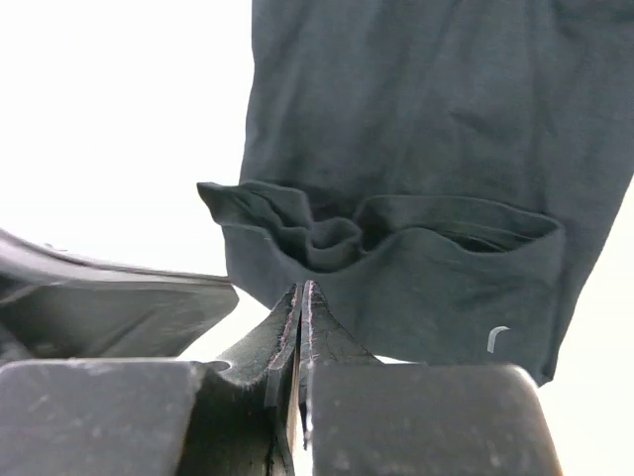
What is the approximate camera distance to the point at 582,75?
16.4 cm

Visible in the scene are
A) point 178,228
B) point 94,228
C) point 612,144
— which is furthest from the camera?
point 94,228

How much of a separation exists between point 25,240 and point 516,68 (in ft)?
0.704

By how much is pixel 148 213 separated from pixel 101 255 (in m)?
0.108

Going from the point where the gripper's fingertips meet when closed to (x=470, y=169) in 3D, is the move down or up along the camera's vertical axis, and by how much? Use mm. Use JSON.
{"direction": "up", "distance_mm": 55}

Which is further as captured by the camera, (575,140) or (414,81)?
(414,81)

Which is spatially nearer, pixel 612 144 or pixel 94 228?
pixel 612 144

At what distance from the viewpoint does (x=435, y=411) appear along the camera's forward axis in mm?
32

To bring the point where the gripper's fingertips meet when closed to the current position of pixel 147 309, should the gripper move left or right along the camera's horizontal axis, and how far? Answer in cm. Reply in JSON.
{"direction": "left", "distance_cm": 6.7}

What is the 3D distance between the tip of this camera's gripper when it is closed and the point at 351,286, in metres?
0.081

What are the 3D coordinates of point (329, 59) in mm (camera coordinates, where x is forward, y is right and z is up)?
(224, 6, 104)

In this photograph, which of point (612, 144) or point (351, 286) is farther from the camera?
point (351, 286)

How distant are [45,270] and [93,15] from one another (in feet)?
1.030

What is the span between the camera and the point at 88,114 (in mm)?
380

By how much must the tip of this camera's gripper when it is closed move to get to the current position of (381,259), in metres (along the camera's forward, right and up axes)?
(0.068, 0.040, 0.009)

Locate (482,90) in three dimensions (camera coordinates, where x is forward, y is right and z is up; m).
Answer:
(0.180, 0.076, 0.070)

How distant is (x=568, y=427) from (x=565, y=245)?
0.330ft

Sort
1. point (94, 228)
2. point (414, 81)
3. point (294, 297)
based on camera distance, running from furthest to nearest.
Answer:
point (94, 228) > point (414, 81) > point (294, 297)

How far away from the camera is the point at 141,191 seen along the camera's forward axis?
0.359 meters

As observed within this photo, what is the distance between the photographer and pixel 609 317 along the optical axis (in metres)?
0.181

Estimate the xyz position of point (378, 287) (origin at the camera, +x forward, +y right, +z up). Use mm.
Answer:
(223, 34, -26)

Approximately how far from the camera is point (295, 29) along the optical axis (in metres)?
0.235

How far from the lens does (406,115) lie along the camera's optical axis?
0.205 m

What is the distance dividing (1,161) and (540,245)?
62.8cm

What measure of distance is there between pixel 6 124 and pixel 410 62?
1.701 ft

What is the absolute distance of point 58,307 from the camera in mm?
145

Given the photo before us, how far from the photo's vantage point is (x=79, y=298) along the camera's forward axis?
148 mm
